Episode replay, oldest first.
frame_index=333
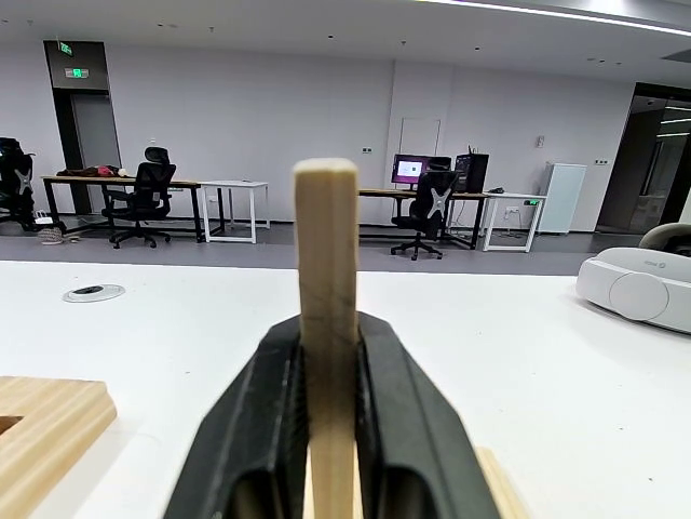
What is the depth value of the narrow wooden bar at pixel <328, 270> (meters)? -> 0.07 m
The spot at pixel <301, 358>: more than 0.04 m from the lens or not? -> yes
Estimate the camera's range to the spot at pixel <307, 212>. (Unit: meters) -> 0.07 m
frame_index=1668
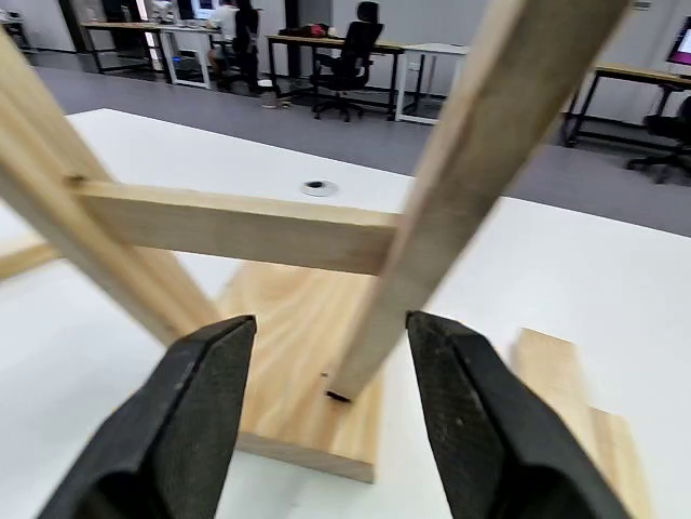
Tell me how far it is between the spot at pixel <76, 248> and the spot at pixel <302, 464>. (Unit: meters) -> 0.14 m
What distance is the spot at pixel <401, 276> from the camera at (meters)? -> 0.09 m
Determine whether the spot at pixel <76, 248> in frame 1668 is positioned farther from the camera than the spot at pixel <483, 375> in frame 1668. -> yes
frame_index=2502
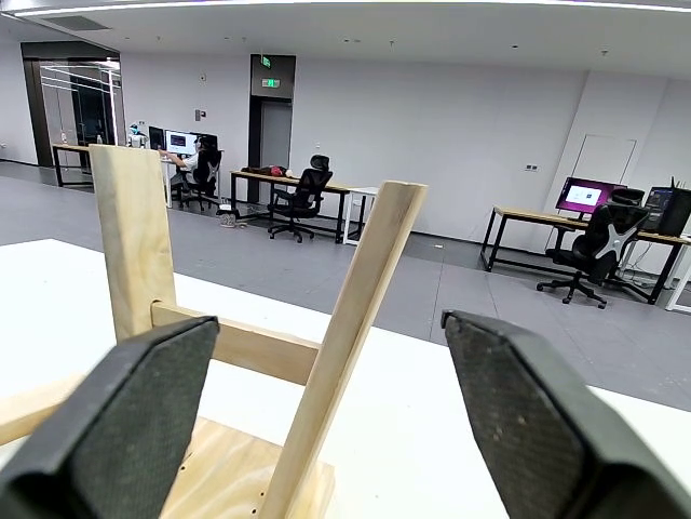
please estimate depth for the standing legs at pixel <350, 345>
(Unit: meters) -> 0.16 m
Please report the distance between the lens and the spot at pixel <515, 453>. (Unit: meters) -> 0.07 m
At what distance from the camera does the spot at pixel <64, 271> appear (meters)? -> 0.54 m
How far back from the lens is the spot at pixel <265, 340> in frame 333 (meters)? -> 0.08 m
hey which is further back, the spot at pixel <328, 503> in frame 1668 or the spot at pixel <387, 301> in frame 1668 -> the spot at pixel <328, 503> in frame 1668
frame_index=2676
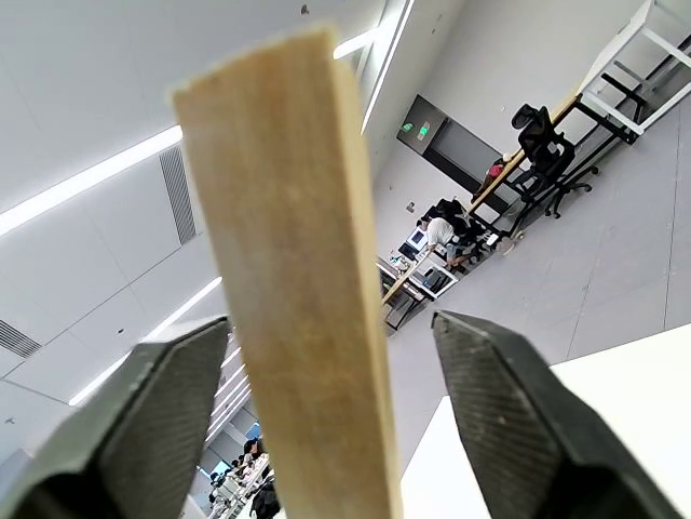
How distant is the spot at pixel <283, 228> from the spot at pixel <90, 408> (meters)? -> 0.05 m
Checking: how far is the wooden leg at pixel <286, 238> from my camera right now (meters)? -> 0.07 m
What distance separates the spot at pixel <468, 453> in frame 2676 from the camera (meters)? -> 0.08 m
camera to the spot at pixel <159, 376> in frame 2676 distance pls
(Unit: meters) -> 0.07 m
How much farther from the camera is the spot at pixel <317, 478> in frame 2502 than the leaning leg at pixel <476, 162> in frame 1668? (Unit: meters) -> 0.16 m
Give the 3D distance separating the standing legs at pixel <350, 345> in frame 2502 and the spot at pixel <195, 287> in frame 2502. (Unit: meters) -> 0.46 m
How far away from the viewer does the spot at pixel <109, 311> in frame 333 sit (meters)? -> 0.36 m
